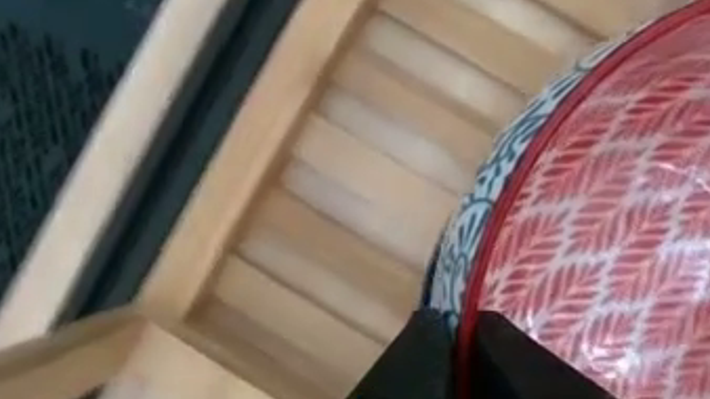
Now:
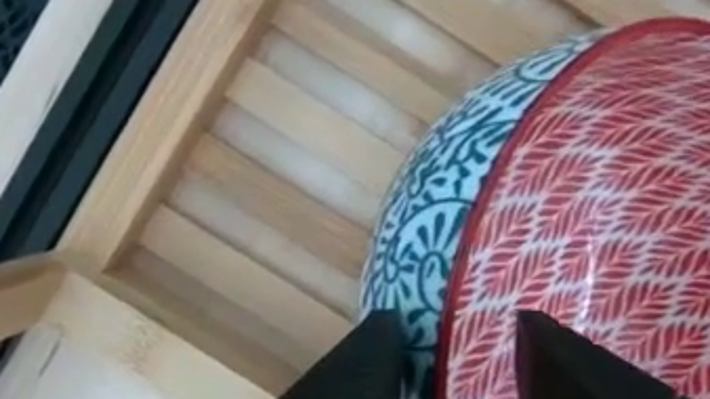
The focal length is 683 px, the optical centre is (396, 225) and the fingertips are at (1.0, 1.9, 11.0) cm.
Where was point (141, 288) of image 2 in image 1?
[214, 336]
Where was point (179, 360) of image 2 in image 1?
out of view
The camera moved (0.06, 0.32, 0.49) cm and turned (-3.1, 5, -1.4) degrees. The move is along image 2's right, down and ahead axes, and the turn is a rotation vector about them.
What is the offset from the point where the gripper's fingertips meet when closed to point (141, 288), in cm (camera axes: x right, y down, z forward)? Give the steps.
Match in image 1: (214, 336)
Lens distortion: small
Without the rotation = (214, 336) rotated by (3.1, -5, 1.4) degrees = (148, 296)
Parallax in y = 296 - 288 = 8 px, too small to triangulate
Estimated depth: about 20.3 cm
Right of the camera = (x - centre x) * depth / focal length = (141 - 396) * 20.3 / 683 = -7.6 cm
Down from the camera = (y - centre y) * depth / focal length = (288 - 225) * 20.3 / 683 = 1.9 cm
From the fingertips = (right, down, depth) - fingertips = (-7.6, 1.9, 20.3) - (1.0, 1.9, 11.0) = (-8.6, 0.0, 9.3) cm
Between the fingers? no
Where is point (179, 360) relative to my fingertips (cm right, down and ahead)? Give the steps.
Match in image 1: out of view, so can't triangulate
Estimated depth: about 19.1 cm
Right of the camera = (x - centre x) * depth / focal length = (179 - 396) * 19.1 / 683 = -6.1 cm
Down from the camera = (y - centre y) * depth / focal length = (360 - 225) * 19.1 / 683 = 3.8 cm
From the fingertips = (right, down, depth) - fingertips = (-6.1, 3.8, 19.1) - (1.0, 1.9, 11.0) = (-7.1, 1.9, 8.1) cm
Between the fingers? no
